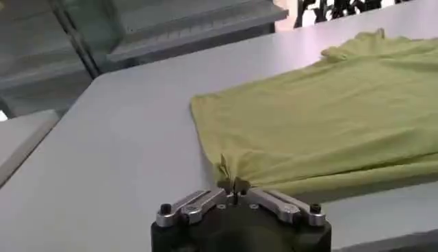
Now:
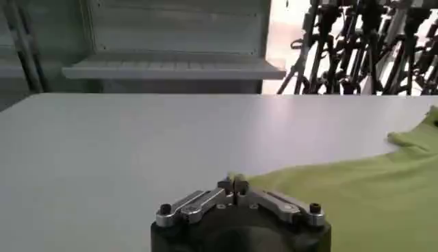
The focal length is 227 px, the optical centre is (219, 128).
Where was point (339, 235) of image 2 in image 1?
[262, 109]
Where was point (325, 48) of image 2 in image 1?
out of view
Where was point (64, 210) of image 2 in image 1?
[131, 122]
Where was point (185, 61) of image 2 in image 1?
[197, 24]
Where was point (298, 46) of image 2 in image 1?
out of view
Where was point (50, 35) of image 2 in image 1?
[91, 31]
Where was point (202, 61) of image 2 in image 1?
[212, 19]
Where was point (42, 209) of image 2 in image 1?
[122, 123]
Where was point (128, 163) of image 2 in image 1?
[157, 99]
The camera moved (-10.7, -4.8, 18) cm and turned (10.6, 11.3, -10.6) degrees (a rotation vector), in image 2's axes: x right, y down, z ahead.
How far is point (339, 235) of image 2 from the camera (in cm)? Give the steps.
Match in image 1: (262, 109)
Lens distortion: small
Corrected for the turn = (262, 109) rotated by (-10.6, -11.3, 10.6) degrees = (216, 155)
Parallax in x = 216 - 339 = -123 px
Pixels from centre = 216 - 219 = -3 px
Depth = (focal length * move right - pixels from centre * move ahead) / parallax = (227 * (-10.7) - (-3) * 18) / (-123) = (-2428.9 - (-54)) / (-123) = -2374.9 / (-123) = 19.3 cm
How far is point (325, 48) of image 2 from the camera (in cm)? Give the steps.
Match in image 1: out of view, so can't triangulate
Estimated depth ≈ 110.5 cm
